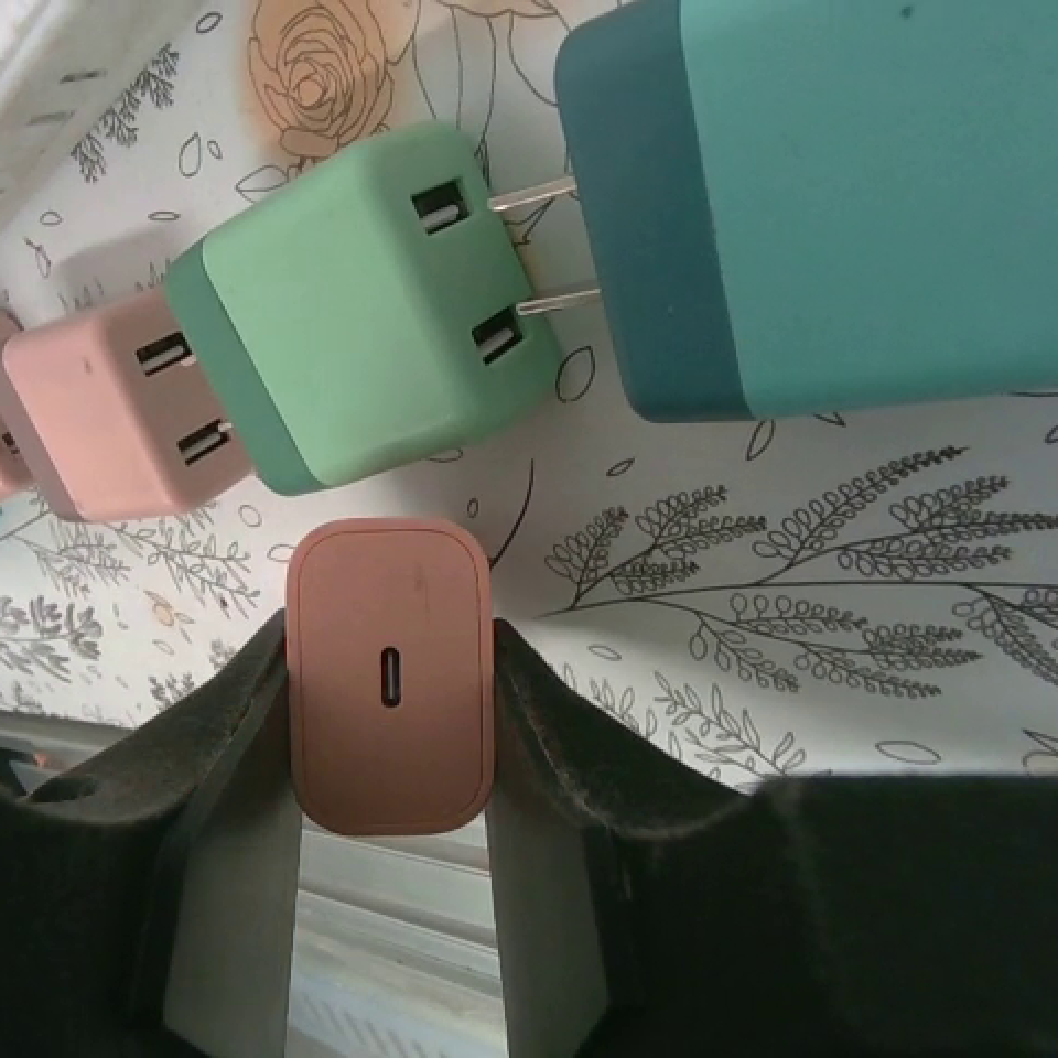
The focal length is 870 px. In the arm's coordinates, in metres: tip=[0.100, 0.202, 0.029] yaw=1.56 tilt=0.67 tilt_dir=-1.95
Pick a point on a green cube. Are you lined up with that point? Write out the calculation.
Green cube: pixel (360, 333)
Where the gripper would land if lowered straight down: (461, 577)
Gap right in the image: about -0.001 m
Gap up in the image: about 0.058 m
Image right, in the arm's axes = (cos(yaw), sin(yaw)) = (cos(1.56), sin(1.56)) = (0.011, 1.000)
Image up, in the arm's axes = (-sin(yaw), cos(yaw)) = (-1.000, 0.011)
Move = gap right * image right + gap up * image up = -0.001 * (0.011, 1.000) + 0.058 * (-1.000, 0.011) = (-0.058, 0.000) m
Goal = tip + move = (0.100, 0.202) + (-0.058, 0.000) = (0.042, 0.202) m
Distance to move = sqrt((-0.058)^2 + 0.000^2) = 0.058 m
Lined up (within 0.02 m)? 0.058 >= 0.02, so no
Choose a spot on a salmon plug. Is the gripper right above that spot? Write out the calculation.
Salmon plug: pixel (389, 702)
Where the gripper would land if lowered straight down: (461, 577)
Gap right in the image: about 0.017 m, after correcting for the viewing angle (in raw pixels, the point is left of the landing spot)
Gap up in the image: about 0.016 m, after correcting for the viewing angle (in raw pixels, the point is below the landing spot)
Image right, in the arm's axes = (cos(yaw), sin(yaw)) = (cos(1.56), sin(1.56)) = (0.011, 1.000)
Image up, in the arm's axes = (-sin(yaw), cos(yaw)) = (-1.000, 0.011)
Move = gap right * image right + gap up * image up = 0.017 * (0.011, 1.000) + 0.016 * (-1.000, 0.011) = (-0.016, 0.017) m
Goal = tip + move = (0.100, 0.202) + (-0.016, 0.017) = (0.084, 0.219) m
Distance to move = sqrt((-0.016)^2 + 0.017^2) = 0.023 m
Lined up (within 0.02 m)? 0.023 >= 0.02, so no
